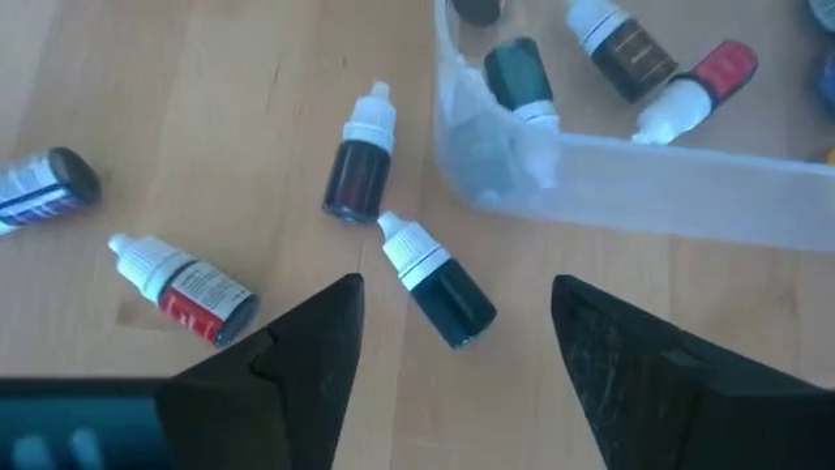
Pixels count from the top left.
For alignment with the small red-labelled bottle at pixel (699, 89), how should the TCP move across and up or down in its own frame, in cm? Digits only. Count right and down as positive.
(8, -5)
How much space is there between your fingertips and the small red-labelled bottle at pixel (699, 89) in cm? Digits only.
11
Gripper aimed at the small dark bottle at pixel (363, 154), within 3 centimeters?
No
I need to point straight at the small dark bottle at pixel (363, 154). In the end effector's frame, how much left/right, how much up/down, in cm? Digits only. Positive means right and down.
(-3, -3)
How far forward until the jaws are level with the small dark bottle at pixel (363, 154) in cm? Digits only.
4
